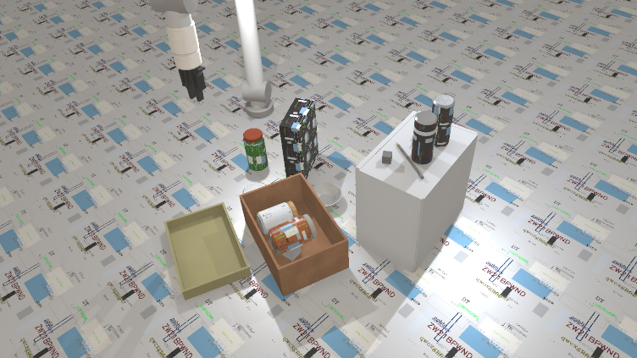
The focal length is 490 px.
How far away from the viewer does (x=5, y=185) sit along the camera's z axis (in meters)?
1.72

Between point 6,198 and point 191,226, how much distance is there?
2.227 feet

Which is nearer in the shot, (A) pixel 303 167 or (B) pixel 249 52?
(A) pixel 303 167

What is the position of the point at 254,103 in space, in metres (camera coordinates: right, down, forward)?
(-0.245, -0.289, 1.892)

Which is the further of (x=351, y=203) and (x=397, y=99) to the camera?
(x=397, y=99)

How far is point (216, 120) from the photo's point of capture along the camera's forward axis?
1920 millimetres

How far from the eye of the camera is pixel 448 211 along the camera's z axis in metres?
1.39

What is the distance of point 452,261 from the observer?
138.2cm

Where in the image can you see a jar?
(255, 149)

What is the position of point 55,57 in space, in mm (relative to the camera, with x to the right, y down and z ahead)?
(-1256, -582, 2361)

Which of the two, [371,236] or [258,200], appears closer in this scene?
[371,236]

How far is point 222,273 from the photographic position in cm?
139.3

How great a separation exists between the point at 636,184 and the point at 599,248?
12.67 inches

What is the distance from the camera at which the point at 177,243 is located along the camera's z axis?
4.863 ft

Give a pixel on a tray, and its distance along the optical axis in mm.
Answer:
(206,250), 1455 mm

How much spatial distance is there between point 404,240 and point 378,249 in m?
0.12

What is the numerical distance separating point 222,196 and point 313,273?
0.46m

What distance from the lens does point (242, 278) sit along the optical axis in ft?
4.52

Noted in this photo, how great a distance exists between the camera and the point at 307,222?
4.424 ft

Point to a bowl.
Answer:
(328, 193)
